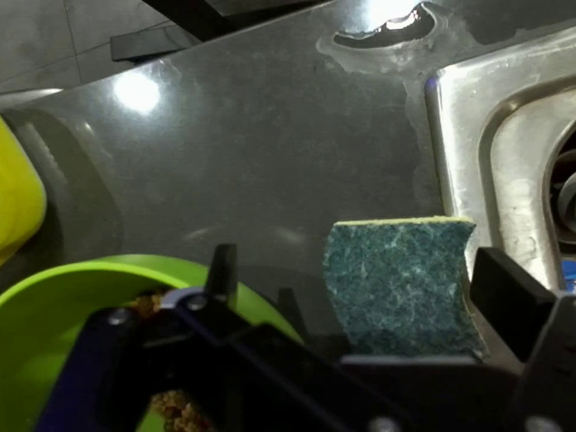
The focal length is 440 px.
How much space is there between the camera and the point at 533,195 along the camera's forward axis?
0.214 metres

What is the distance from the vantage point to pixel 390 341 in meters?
0.217

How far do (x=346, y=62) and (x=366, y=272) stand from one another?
0.109m

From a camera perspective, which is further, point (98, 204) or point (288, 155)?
point (98, 204)

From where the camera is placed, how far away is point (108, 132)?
268mm

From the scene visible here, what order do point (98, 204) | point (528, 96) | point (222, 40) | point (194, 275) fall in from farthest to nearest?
1. point (98, 204)
2. point (222, 40)
3. point (528, 96)
4. point (194, 275)

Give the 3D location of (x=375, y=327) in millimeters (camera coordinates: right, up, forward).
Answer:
(43, -55, 219)

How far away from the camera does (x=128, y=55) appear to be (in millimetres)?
1144

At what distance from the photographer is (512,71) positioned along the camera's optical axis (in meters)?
0.208

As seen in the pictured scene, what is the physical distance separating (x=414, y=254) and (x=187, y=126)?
0.145 m

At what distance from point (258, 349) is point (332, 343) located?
0.162m

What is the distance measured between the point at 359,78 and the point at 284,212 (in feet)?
0.265

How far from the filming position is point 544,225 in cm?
21.5

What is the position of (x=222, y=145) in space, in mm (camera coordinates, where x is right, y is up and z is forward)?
(-38, 40, 250)

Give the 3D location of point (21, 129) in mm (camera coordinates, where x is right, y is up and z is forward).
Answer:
(-174, 57, 283)

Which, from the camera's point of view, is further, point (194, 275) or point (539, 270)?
point (539, 270)

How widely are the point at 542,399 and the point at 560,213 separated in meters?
0.268

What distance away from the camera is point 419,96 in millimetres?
224

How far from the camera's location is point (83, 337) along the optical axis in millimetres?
99

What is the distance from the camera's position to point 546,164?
21.2cm

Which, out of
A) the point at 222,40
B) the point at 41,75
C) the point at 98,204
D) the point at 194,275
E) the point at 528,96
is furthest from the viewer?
the point at 41,75

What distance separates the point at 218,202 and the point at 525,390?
197 millimetres

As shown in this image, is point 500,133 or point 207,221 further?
point 207,221
